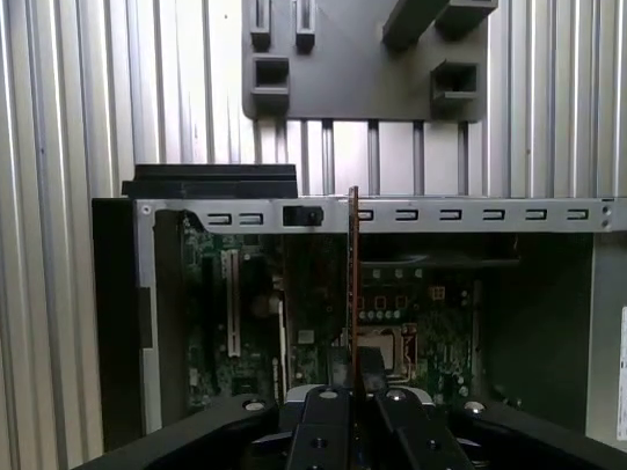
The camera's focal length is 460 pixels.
What's the distance between the point at (540,448) and the point at (45,288), in millimeters?
Answer: 400
What's the distance between the point at (541,108) and the point at (408,349), in millimeters?
Answer: 240
What's the distance between the point at (35,333) and the point at (538,286), in millimeters?
Answer: 399
What's the range from the camera to the point at (180,27), in millimeters?
Answer: 377
Compare the point at (541,108) with the point at (538,286): which one is closer to the camera?
Answer: point at (538,286)
